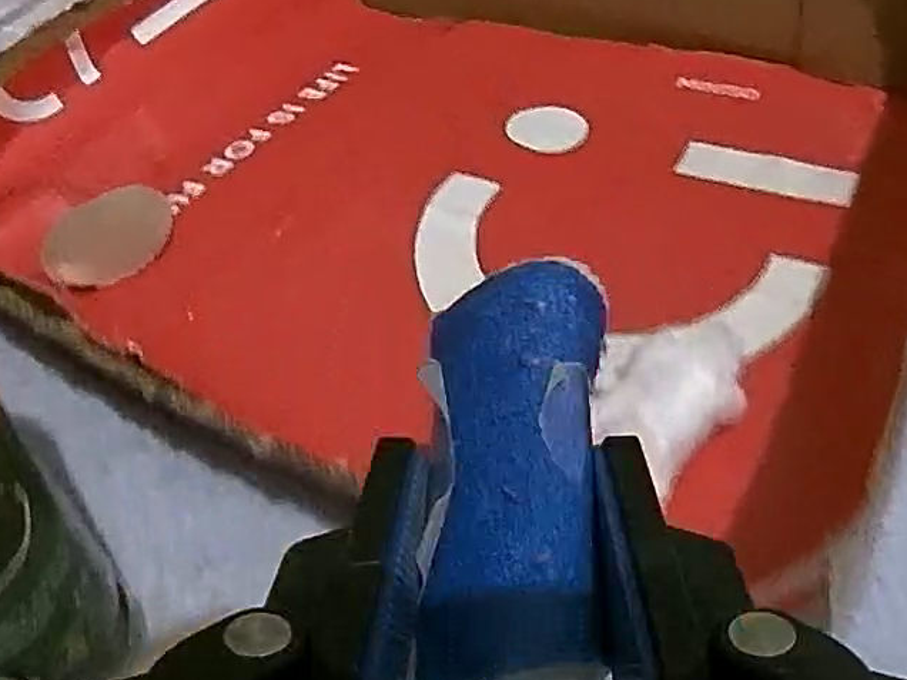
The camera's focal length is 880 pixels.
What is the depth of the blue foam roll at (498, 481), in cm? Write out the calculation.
Physical span ≈ 1.9 cm
Edge pixels: (442, 481), (592, 483)
Span in the image = √((592 − 442)² + (483 − 481)²) = 150 px
Distance from the camera = focal length × physical span ÷ span in the image = 880 × 1.9 ÷ 150 = 11.1 cm
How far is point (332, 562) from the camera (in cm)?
8.6
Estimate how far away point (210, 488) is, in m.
0.227
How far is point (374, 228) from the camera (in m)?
0.304
